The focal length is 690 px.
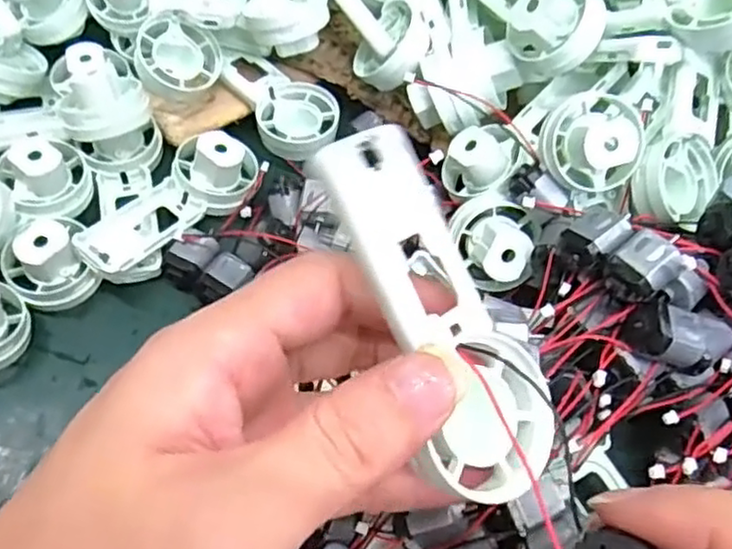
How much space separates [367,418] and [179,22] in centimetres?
25.9

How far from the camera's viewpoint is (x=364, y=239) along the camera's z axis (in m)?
0.159

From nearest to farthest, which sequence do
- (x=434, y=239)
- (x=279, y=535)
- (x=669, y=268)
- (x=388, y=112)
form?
1. (x=279, y=535)
2. (x=434, y=239)
3. (x=669, y=268)
4. (x=388, y=112)

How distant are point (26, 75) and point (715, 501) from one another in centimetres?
33.5

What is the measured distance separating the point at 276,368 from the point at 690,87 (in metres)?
0.219

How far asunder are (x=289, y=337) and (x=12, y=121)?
0.811ft

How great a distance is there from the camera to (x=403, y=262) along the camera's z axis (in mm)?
161

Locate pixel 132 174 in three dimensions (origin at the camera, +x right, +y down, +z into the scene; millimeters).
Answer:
(-112, -48, 331)

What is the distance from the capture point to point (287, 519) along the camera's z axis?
132 millimetres

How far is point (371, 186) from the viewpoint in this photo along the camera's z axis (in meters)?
0.161

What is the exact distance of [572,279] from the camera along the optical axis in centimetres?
26.1

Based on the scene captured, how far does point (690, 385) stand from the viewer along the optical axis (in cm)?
26.6

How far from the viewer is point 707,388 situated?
0.884ft

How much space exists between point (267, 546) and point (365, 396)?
0.119 feet

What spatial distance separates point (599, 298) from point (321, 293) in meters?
0.128

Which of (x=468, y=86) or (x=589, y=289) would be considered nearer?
(x=589, y=289)

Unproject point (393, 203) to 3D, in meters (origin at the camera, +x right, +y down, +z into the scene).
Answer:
(0.006, -0.017, 0.163)

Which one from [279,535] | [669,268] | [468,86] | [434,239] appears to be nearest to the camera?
[279,535]

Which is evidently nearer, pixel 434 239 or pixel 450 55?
pixel 434 239

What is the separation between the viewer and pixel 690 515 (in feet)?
0.462

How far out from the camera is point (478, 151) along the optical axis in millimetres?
296

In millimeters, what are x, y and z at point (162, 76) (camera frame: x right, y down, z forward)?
(-96, -93, 326)

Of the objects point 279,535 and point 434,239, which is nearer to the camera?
point 279,535
